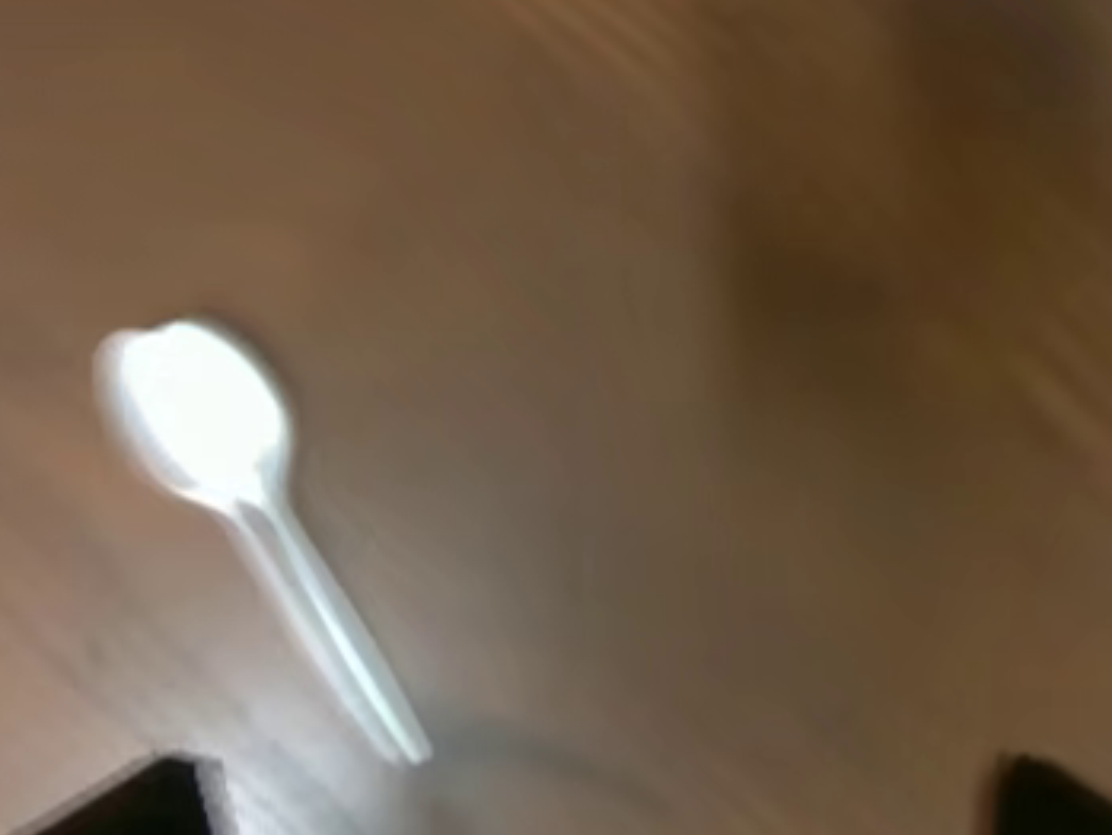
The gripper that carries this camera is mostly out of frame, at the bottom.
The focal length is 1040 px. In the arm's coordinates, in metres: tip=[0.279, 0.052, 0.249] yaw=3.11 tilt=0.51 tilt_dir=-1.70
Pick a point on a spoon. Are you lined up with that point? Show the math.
Spoon: pixel (189, 393)
Going straight down, the gripper lands at: (545, 582)
Offset right in the picture ~ -0.121 m
Offset up in the picture ~ 0.062 m
Picture right, in the arm's axes = (cos(yaw), sin(yaw)) = (cos(3.11), sin(3.11)) = (-1.000, 0.032)
Picture up, in the arm's axes = (-sin(yaw), cos(yaw)) = (-0.032, -1.000)
Move = offset right * picture right + offset up * picture up = -0.121 * (-1.000, 0.032) + 0.062 * (-0.032, -1.000) = (0.119, -0.066) m
Target = tip + move = (0.279, 0.052) + (0.119, -0.066) = (0.398, -0.014) m
Length of the move = sqrt(0.119**2 + (-0.066)**2) = 0.136 m
Lined up (within 0.02 m)? 0.136 >= 0.02, so no
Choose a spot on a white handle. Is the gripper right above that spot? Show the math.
White handle: pixel (332, 632)
Going straight down, the gripper lands at: (545, 582)
Offset right in the picture ~ -0.072 m
Offset up in the picture ~ -0.018 m
Picture right, in the arm's axes = (cos(yaw), sin(yaw)) = (cos(3.11), sin(3.11)) = (-1.000, 0.032)
Picture up, in the arm's axes = (-sin(yaw), cos(yaw)) = (-0.032, -1.000)
Move = offset right * picture right + offset up * picture up = -0.072 * (-1.000, 0.032) + (-0.018) * (-0.032, -1.000) = (0.073, 0.016) m
Target = tip + move = (0.279, 0.052) + (0.073, 0.016) = (0.352, 0.068) m
Length of the move = sqrt(0.073**2 + 0.016**2) = 0.075 m
Lined up (within 0.02 m)? 0.075 >= 0.02, so no
